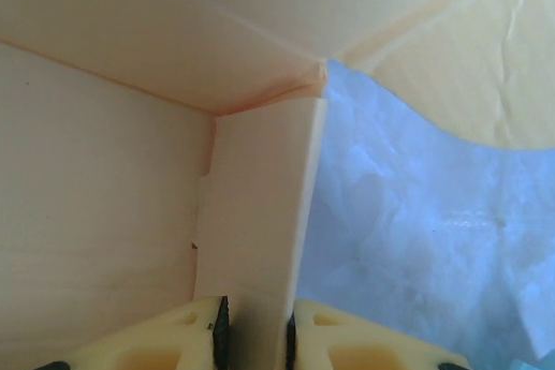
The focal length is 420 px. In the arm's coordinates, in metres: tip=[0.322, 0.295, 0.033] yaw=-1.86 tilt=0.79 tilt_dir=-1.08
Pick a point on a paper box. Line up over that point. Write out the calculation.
Paper box: at (263, 219)
Where the gripper would land: (255, 318)
Offset right in the picture ≈ -0.001 m
Offset up in the picture ≈ 0.023 m
Picture right, in the arm's axes = (cos(yaw), sin(yaw)) = (cos(-1.86), sin(-1.86)) = (-0.285, -0.958)
Picture up, in the arm's axes = (-sin(yaw), cos(yaw)) = (0.958, -0.285)
Move = offset right × picture right + offset up × picture up = -0.001 × (-0.285, -0.958) + 0.023 × (0.958, -0.285) = (0.022, -0.006) m
Goal = tip + move = (0.322, 0.295) + (0.022, -0.006) = (0.344, 0.289) m
Length of the move = √(0.022² + (-0.006)²) = 0.023 m
Lined up already (within 0.02 m)? 0.023 ≥ 0.02, so no
